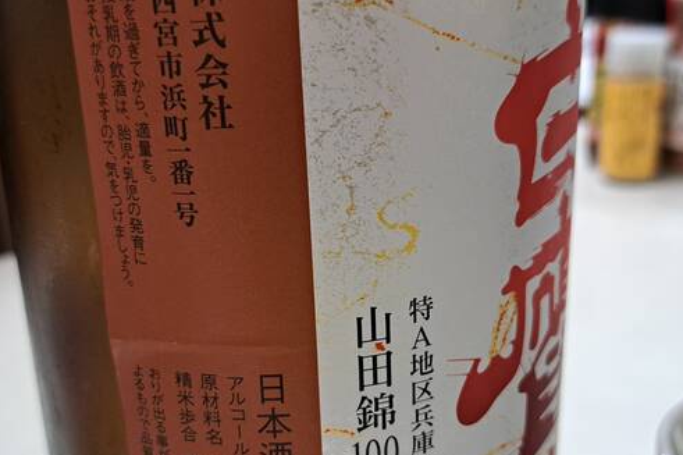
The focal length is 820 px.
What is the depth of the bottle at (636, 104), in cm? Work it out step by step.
Endpoints: (635, 26), (624, 183)
Real size ≈ 10.9 cm
Apparent size = √((635 - 624)² + (183 - 26)²) = 157 px
Distance from the camera = focal length × real size / apparent size = 820 × 10.9 / 157 = 56.9 cm
